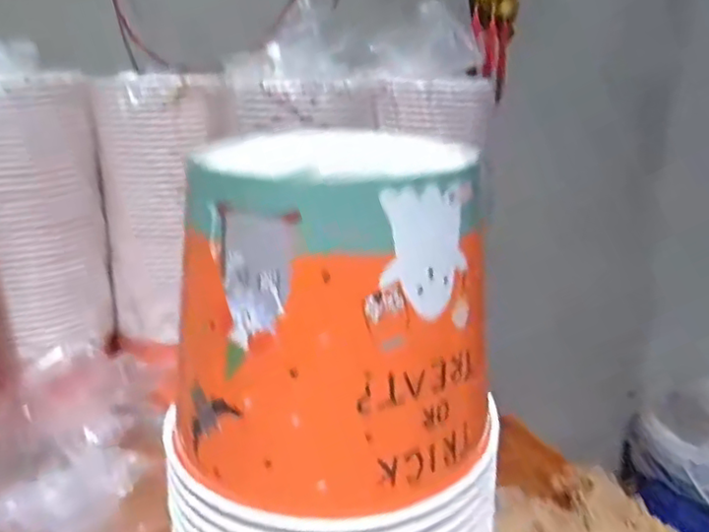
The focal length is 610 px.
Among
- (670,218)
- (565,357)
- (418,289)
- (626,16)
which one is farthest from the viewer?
(565,357)

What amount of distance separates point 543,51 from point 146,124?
1062 mm

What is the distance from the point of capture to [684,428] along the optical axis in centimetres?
139.5

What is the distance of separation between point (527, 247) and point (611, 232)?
209 millimetres

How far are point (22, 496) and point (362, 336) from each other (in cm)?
62.9

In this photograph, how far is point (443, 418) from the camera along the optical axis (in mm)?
258

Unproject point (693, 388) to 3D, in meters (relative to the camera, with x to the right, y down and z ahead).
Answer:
(0.781, 0.280, 1.411)

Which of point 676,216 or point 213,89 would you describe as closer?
point 213,89

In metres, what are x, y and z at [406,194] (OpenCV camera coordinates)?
(0.019, -0.027, 0.226)

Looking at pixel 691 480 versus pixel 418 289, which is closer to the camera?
pixel 418 289

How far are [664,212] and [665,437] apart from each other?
1.677 ft

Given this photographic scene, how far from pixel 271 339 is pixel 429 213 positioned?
7.7 centimetres

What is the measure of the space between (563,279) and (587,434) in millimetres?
404

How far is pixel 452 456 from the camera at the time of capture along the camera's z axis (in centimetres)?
26.4

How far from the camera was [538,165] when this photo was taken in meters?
1.526

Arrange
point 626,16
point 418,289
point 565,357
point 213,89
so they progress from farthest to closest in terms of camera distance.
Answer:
1. point 565,357
2. point 626,16
3. point 213,89
4. point 418,289

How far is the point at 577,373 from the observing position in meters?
1.589

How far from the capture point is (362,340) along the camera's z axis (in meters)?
0.234

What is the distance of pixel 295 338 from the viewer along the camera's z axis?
0.234m

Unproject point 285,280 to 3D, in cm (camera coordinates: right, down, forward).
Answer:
(-2.6, 0.5, 23.0)

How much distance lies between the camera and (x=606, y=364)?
60.06 inches

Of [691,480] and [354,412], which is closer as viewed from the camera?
[354,412]

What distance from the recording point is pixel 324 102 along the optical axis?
1.987 feet
